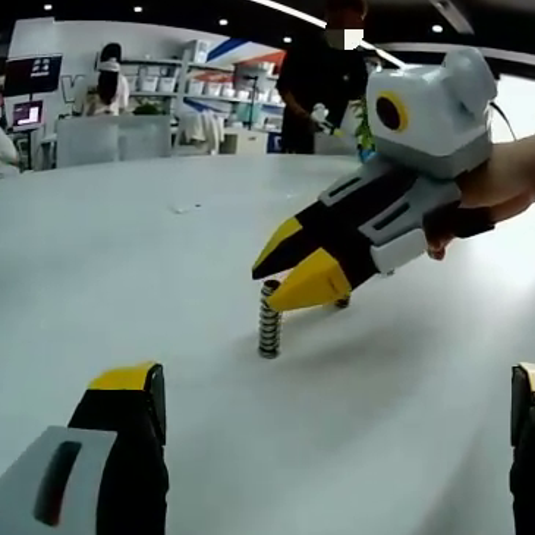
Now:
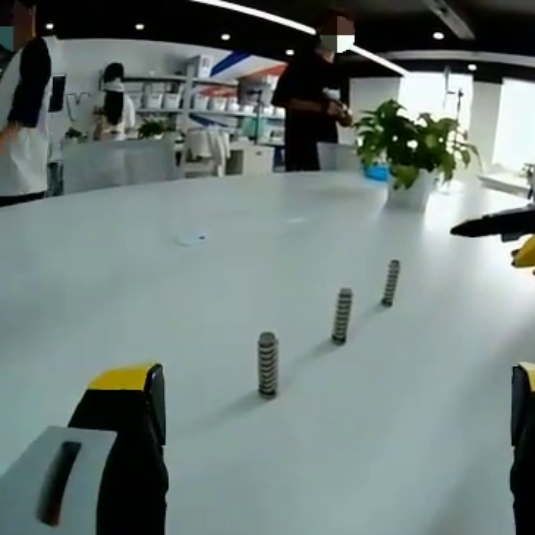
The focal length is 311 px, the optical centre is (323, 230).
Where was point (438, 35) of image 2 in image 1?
[437, 29]
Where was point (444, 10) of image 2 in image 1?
[445, 4]
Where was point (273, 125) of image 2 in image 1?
[267, 112]
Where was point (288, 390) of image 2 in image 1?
[285, 352]
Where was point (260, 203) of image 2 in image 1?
[255, 179]
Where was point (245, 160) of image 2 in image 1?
[239, 144]
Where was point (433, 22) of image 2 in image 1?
[432, 15]
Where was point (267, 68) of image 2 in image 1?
[264, 54]
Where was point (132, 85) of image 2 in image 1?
[128, 68]
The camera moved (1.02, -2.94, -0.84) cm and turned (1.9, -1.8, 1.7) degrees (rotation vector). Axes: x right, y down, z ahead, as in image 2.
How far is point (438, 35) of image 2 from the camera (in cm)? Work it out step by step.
Same point in image 1: (437, 29)
Lens distortion: too large to triangulate
Estimated depth ≈ 385.0 cm
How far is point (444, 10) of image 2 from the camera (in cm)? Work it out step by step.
Same point in image 1: (445, 4)
Lens distortion: too large to triangulate
Estimated depth ≈ 295.2 cm
